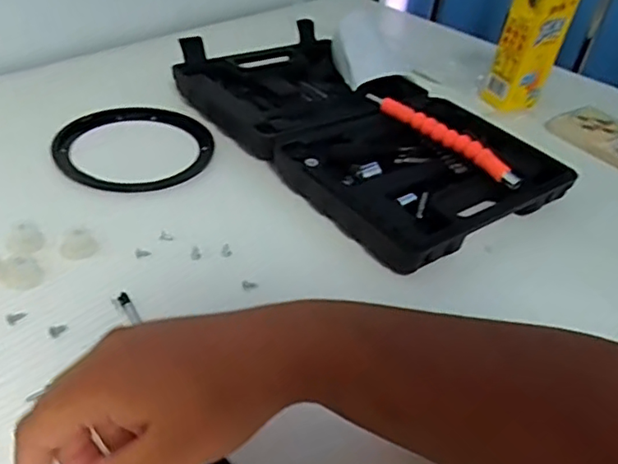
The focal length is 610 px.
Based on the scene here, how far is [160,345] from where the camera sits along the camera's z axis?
0.247m

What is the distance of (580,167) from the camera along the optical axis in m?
0.650

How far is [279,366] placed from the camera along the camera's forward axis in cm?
24.2

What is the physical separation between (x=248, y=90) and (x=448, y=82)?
24.9 cm

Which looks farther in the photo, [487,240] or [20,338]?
[487,240]

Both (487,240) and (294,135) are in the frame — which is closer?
(294,135)

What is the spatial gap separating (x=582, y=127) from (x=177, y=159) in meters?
0.427

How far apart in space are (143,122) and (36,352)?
0.279 meters

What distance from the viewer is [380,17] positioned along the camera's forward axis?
1.026 metres

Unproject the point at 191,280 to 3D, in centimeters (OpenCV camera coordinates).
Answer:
(-7.9, 3.2, 40.6)

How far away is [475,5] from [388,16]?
14.7 centimetres

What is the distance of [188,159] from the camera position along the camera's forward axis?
53.0cm

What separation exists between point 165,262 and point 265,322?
18.0cm

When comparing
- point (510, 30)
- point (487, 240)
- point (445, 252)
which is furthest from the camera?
point (487, 240)

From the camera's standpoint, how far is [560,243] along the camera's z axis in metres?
0.757

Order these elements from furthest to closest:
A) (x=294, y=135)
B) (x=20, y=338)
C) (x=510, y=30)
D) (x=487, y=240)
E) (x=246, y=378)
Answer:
1. (x=487, y=240)
2. (x=510, y=30)
3. (x=294, y=135)
4. (x=20, y=338)
5. (x=246, y=378)

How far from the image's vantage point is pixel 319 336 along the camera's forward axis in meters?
0.249

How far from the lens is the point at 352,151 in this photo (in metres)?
0.521

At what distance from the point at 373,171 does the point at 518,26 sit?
26.3 cm

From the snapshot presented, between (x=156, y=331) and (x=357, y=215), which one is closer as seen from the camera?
(x=156, y=331)

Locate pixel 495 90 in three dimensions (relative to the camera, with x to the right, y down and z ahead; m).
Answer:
(0.210, -0.159, 0.683)

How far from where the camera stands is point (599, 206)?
0.675 metres

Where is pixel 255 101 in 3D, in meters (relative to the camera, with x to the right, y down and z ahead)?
(-0.053, -0.129, 0.601)
